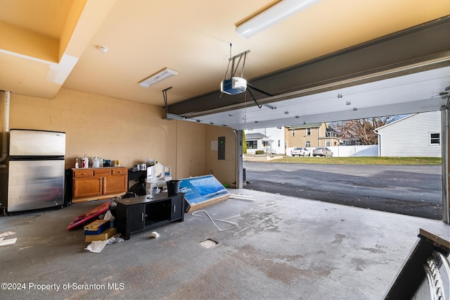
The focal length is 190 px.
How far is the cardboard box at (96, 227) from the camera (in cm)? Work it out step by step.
Edge pixels: (83, 228), (109, 226)
True span ≈ 41.1 cm
Span in pixels = √((109 - 83)² + (228 - 226)²) = 26 px
Depth = focal length × true span / span in pixels = 190 × 41.1 / 26 = 300.3 cm
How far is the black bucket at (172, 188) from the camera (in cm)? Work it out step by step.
Edge pixels: (173, 180), (173, 195)
True span ≈ 31.5 cm
Span in pixels = 195 - 180 = 15 px
Depth = focal length × true span / span in pixels = 190 × 31.5 / 15 = 399.0 cm
